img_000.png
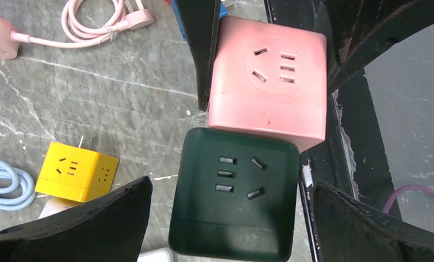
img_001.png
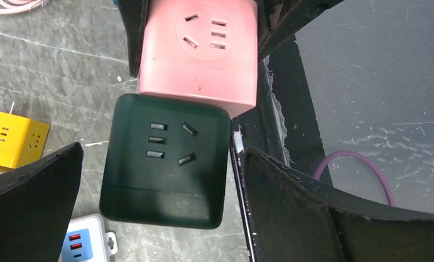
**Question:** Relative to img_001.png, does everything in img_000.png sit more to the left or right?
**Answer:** right

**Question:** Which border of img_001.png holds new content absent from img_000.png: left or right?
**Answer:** right

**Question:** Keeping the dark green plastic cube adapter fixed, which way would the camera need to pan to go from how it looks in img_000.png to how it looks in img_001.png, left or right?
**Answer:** right

